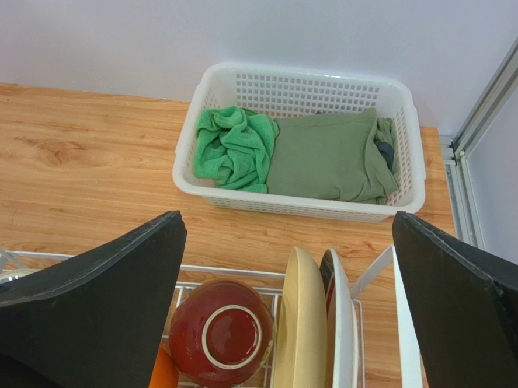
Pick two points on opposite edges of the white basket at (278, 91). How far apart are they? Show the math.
Actual size ≈ 35.4 cm
Edges: (182, 129), (422, 154)
Size in pixels = sqrt((422 - 182)^2 + (154 - 129)^2) = 241 px
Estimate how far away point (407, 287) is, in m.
0.134
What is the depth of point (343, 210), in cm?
49.6
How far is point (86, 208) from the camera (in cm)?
59.0
